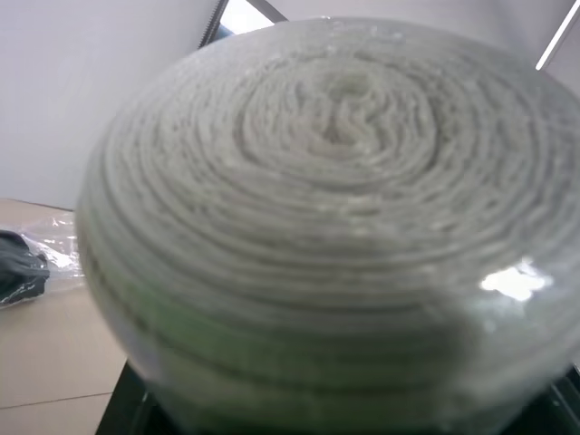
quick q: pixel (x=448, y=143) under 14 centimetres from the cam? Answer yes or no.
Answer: yes
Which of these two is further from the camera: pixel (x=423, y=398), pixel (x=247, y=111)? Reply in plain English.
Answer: Between pixel (x=247, y=111) and pixel (x=423, y=398), the one that lies farther from the camera is pixel (x=247, y=111).
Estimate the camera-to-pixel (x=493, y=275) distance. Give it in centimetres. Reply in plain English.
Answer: Pixel (x=493, y=275) appears at a camera distance of 7.0 centimetres.
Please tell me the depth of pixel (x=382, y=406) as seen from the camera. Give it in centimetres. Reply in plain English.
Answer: Pixel (x=382, y=406) lies at roughly 6.5 centimetres from the camera.
